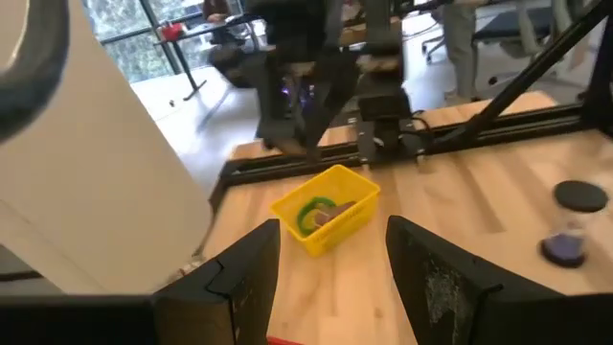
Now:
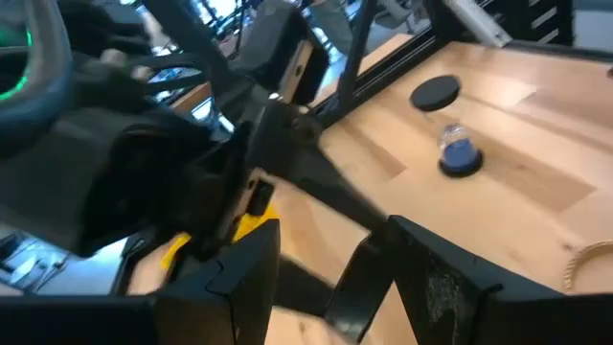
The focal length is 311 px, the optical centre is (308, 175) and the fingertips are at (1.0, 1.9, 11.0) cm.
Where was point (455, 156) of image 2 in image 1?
[561, 247]
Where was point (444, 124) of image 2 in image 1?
[568, 220]
